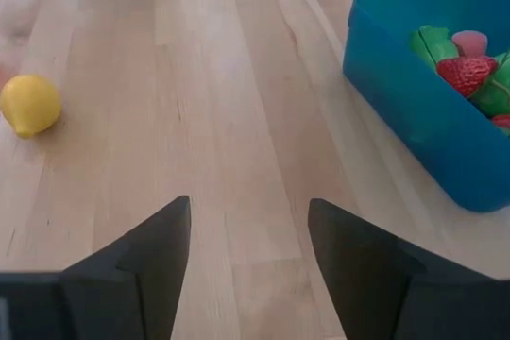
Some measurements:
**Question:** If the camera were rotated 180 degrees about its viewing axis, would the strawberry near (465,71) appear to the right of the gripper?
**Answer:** no

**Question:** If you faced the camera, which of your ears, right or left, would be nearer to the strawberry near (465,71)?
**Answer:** left

